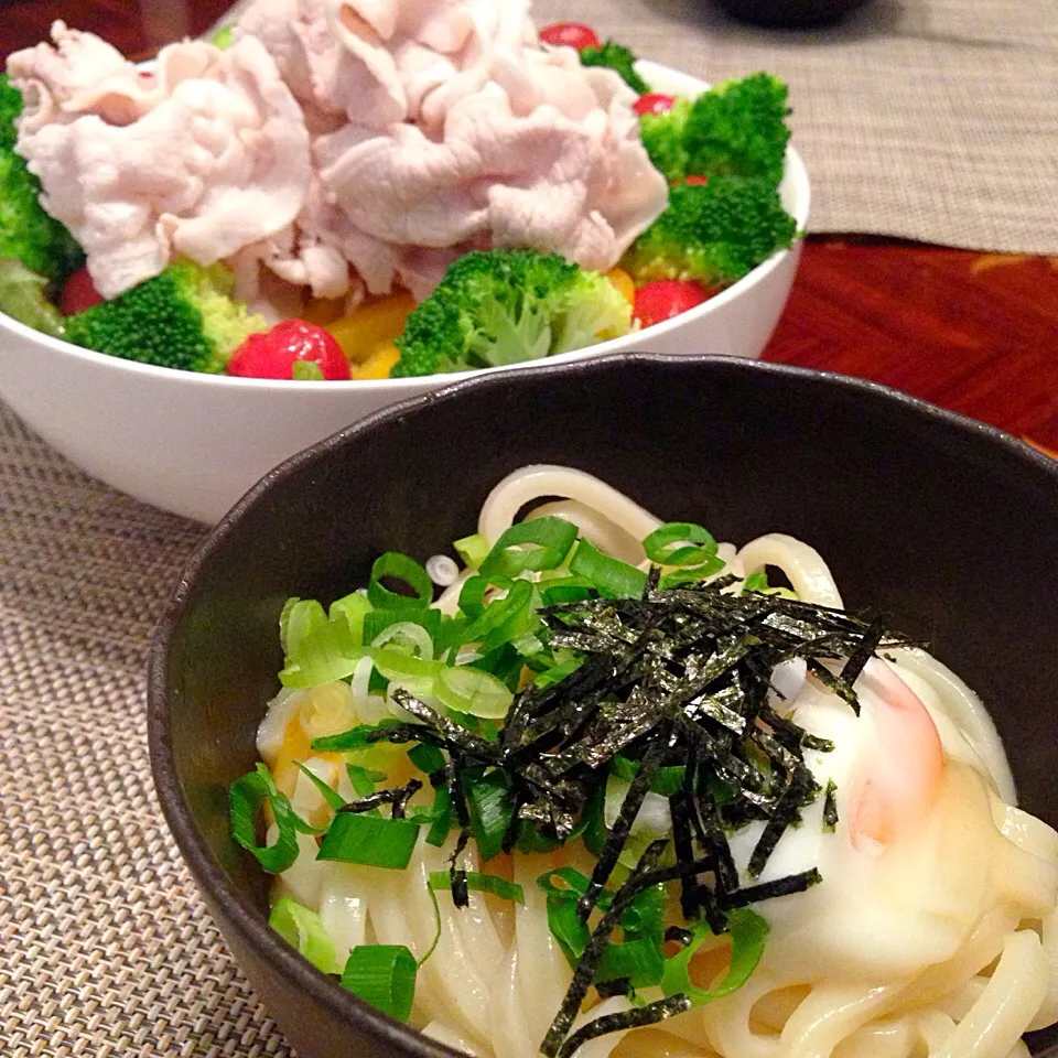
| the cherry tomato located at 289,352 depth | 15.7 inches |
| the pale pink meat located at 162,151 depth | 16.0 inches |
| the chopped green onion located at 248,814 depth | 11.8 inches |
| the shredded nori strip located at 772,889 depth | 10.9 inches |
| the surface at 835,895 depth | 10.9 inches |
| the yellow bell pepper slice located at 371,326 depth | 17.0 inches |
